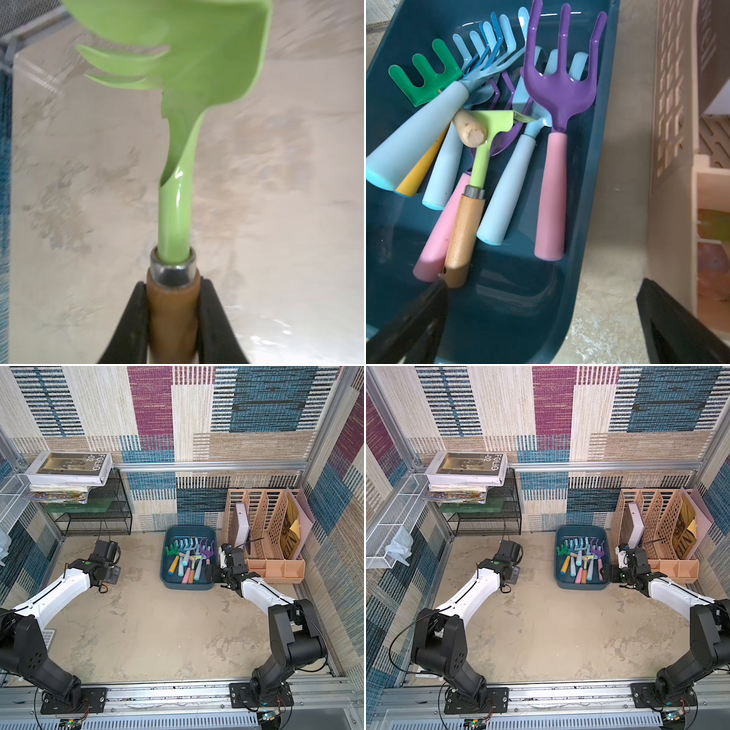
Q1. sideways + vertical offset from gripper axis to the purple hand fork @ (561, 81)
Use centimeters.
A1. Right by 1.4 cm / up by 7.9 cm.

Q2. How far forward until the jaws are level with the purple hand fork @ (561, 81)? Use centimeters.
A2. About 15.8 cm.

